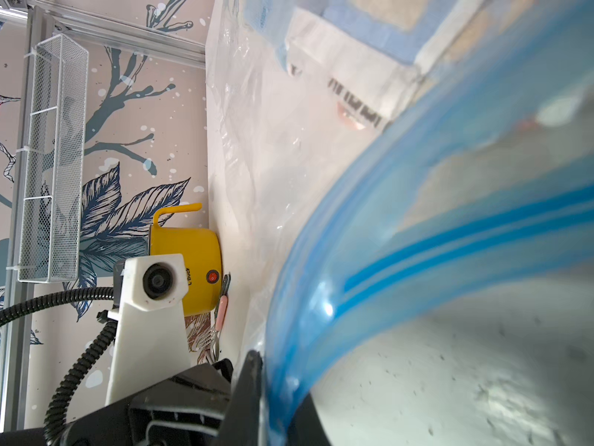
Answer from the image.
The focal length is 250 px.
1. Pick the nearer of the pink-handled fork at 220,316 and pixel 365,78.
pixel 365,78
2. Distance of pixel 187,65 from the lens?
65.7 cm
3. How far away does pixel 156,224 sit from the point where this was shot?
43.8 cm
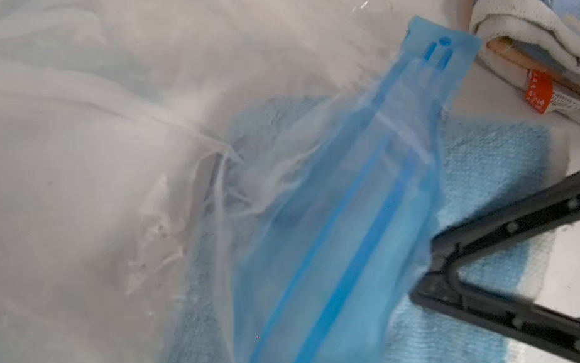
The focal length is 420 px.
4. Pick the nearer of pixel 487,263 and pixel 139,247.
pixel 487,263
5. Distance of pixel 131,295 from the lens?
18.0 cm
6. How far away does pixel 117,111 sit from the point where this was shot?
19.9 cm
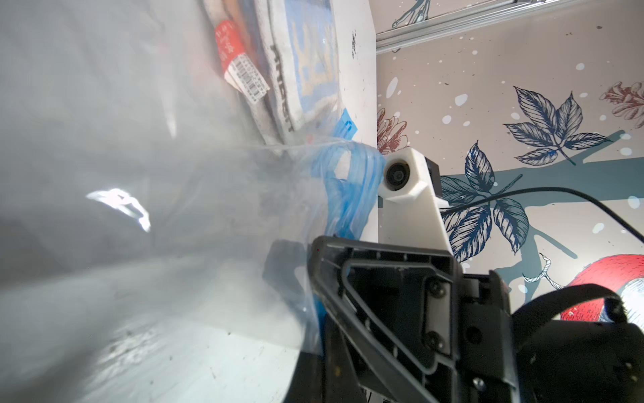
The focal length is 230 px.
7. Pick the nearer of pixel 180,297 and pixel 121,61.
pixel 121,61
8. Distance of the red tag at 230,46 from the lens?
11.0 cm
9. How far away does pixel 526,228 sit from the point where this was shot?
56.1 cm
